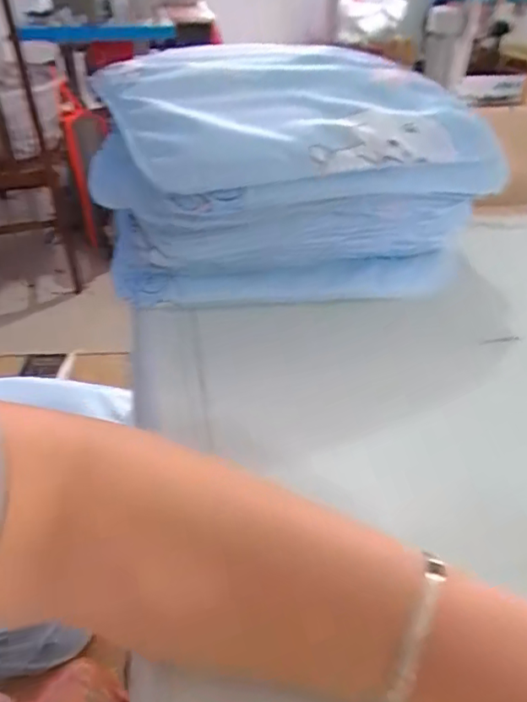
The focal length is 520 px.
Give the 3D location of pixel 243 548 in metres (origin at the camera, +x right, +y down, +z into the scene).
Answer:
(-0.008, 0.079, 0.207)

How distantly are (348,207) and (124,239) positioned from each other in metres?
0.208

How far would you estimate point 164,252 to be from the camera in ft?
1.546

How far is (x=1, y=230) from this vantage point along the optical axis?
5.076 ft

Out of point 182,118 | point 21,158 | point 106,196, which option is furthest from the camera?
point 21,158

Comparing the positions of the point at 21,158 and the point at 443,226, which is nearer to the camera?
the point at 443,226

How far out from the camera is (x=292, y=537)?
0.693 feet

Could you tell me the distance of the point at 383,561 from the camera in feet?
0.680

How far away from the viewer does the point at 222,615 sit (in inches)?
7.83

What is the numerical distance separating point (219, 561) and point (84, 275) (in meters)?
1.854

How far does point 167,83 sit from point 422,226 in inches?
10.75

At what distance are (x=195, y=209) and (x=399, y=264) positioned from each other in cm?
20.7

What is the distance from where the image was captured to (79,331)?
1.952 metres

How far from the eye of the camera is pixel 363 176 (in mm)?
419

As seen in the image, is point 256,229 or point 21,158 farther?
point 21,158

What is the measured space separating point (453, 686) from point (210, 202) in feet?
1.090

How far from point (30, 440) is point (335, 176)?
0.305 meters

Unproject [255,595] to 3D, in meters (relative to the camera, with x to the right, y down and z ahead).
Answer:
(-0.003, 0.094, 0.201)

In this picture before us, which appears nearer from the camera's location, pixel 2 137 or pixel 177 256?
pixel 177 256

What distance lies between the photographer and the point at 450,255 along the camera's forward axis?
0.512 meters

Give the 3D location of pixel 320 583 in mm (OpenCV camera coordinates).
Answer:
(22, 91, 203)

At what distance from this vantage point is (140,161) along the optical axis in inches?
16.70

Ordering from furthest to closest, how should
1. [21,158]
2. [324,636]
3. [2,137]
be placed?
[21,158] → [2,137] → [324,636]
